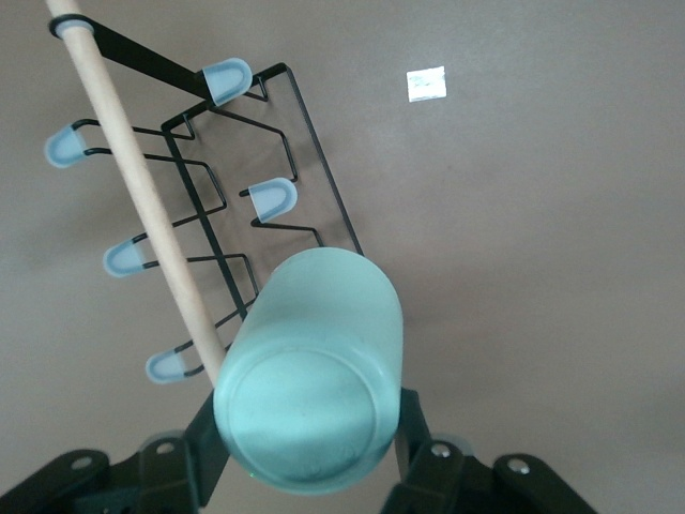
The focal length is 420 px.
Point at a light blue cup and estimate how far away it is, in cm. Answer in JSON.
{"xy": [307, 390], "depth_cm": 11.9}
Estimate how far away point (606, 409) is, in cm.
35.7
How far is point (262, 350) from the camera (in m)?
0.118
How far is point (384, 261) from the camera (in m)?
0.371
